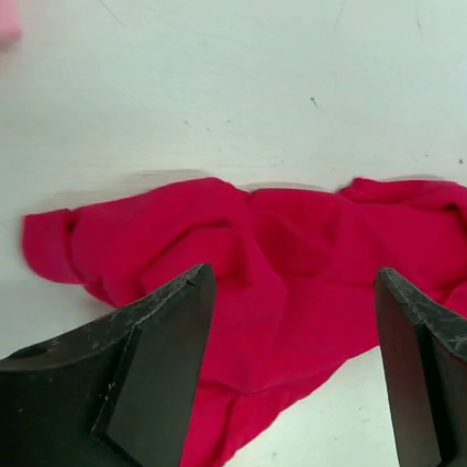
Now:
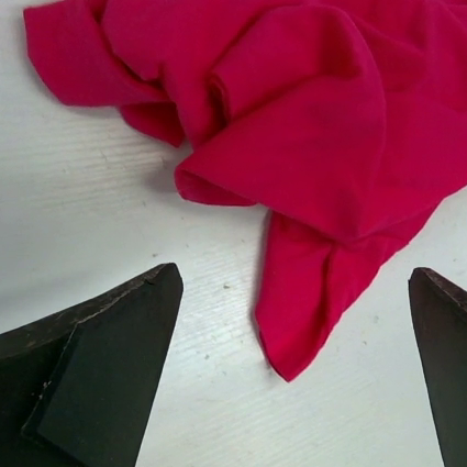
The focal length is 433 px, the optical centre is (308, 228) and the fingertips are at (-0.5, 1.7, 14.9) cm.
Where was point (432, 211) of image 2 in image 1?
[335, 370]
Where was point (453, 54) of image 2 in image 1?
[365, 246]
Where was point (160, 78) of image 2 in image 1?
[101, 281]
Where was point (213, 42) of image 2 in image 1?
[146, 254]
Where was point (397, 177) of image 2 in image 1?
[296, 345]
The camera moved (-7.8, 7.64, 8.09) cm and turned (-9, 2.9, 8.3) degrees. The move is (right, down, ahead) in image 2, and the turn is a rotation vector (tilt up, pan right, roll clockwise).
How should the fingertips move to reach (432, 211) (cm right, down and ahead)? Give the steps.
Match in image 1: (335, 370)
Lens distortion: small
Corrected for the turn = (335, 370) rotated by (9, -2.9, -8.3) degrees = (327, 294)
Parallax in x = 327 - 432 = -105 px
Pixels from centre = 327 - 308 = 19 px
Depth = (focal length × move right - pixels from centre × move ahead) / parallax = (433 × (-7.8) - 19 × 8.09) / (-105) = (-3377.4 - 153.71) / (-105) = -3531.11 / (-105) = 33.6 cm
Right of the camera = (x - centre x) × depth / focal length = (432 - 308) × 33.6 / 433 = 9.6 cm
Down from the camera = (y - centre y) × depth / focal length = (211 - 228) × 33.6 / 433 = -1.3 cm
From the fingertips = (right, down, depth) - fingertips = (9.6, -1.3, 33.6) - (-0.5, 1.7, 14.9) = (10.1, -3.0, 18.7) cm
Is that point where the fingertips would close? no
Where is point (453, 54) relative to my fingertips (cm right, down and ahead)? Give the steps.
Match in image 1: (365, 246)
Lens distortion: small
Corrected for the turn = (365, 246) rotated by (9, -2.9, -8.3) degrees = (340, 171)
Parallax in y = 171 - 54 = 117 px
Pixels from centre = 171 - 228 = -57 px
Depth = (focal length × move down - pixels from centre × move ahead) / parallax = (433 × 7.64 - (-57) × 8.09) / 117 = (3308.12 - (-461.13)) / 117 = 3769.25 / 117 = 32.2 cm
Right of the camera ≈ 10.9 cm
Down from the camera ≈ -13.1 cm
From the fingertips = (right, down, depth) - fingertips = (10.9, -13.1, 32.2) - (-0.5, 1.7, 14.9) = (11.4, -14.8, 17.3) cm
Is that point where the fingertips would close? no
